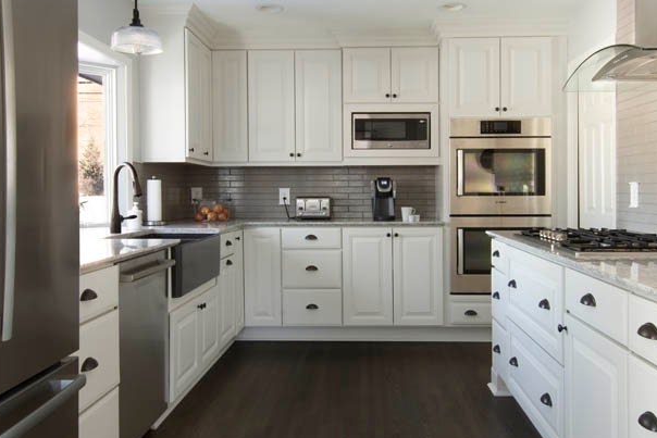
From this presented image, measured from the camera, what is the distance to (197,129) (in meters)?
3.70

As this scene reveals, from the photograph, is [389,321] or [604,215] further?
[389,321]

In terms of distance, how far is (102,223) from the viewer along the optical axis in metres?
3.24

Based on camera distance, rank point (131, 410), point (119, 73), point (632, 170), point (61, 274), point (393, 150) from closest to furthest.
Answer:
point (61, 274) → point (131, 410) → point (632, 170) → point (119, 73) → point (393, 150)

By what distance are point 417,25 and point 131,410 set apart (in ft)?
10.5

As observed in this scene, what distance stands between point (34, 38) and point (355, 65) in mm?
3032

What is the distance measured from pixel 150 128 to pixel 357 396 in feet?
7.42

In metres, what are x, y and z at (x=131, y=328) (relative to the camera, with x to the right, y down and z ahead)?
(-0.82, 0.46, 2.13)

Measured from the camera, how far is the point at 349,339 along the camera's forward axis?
3.95 meters

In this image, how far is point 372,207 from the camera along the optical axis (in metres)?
4.23

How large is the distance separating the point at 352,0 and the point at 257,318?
8.01ft

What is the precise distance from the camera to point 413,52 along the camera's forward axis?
3914 mm

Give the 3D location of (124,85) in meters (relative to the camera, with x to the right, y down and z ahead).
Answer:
(-1.36, -0.90, 3.33)

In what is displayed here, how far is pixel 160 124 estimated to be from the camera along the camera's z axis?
11.5 ft

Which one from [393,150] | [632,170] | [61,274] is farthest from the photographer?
[393,150]

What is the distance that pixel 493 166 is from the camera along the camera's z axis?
3.74 meters

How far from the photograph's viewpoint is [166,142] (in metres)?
3.50

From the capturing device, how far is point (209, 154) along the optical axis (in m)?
3.99

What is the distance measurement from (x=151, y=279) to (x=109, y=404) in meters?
0.55

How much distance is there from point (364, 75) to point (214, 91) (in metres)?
1.23

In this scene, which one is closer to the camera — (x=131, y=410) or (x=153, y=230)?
(x=131, y=410)

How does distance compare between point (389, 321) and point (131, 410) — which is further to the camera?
point (389, 321)

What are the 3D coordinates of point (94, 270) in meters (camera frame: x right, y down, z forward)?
(-0.84, 0.18, 1.83)
